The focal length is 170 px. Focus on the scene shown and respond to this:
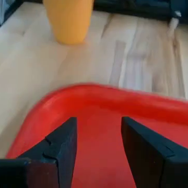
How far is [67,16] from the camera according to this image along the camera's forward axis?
0.23m

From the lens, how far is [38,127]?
0.17 metres

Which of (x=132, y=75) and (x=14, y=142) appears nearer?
(x=14, y=142)

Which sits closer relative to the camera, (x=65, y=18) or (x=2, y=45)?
(x=65, y=18)

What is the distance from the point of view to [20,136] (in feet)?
0.52

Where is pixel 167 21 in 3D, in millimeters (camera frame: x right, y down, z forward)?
(139, -138, 330)

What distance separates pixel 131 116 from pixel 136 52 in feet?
0.39

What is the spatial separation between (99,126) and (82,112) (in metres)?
0.03

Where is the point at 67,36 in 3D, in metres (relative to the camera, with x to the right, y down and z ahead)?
(-0.041, -0.089, 0.262)

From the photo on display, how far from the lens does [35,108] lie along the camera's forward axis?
0.579 ft

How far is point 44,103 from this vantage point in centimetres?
18.1

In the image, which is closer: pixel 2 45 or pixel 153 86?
pixel 153 86

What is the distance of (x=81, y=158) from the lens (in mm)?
171

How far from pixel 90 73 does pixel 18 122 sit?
11.5cm

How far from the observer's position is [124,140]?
3.92 inches

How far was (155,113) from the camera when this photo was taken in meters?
0.20
